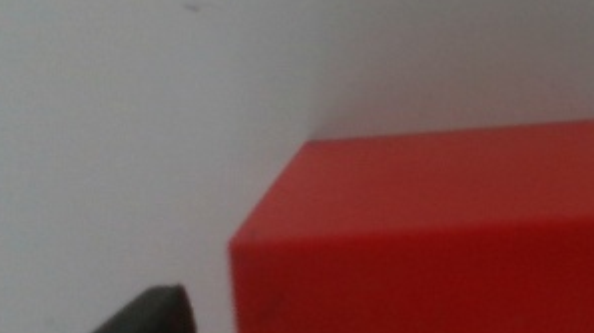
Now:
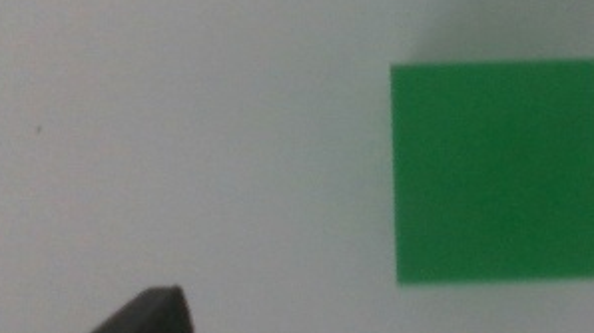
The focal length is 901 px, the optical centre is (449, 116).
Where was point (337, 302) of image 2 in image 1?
out of view
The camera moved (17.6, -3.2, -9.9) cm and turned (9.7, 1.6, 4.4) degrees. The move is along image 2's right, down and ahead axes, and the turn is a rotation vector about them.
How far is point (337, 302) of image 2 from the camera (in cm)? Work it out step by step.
Same point in image 1: out of view, so can't triangulate
Depth by eye: about 24.9 cm
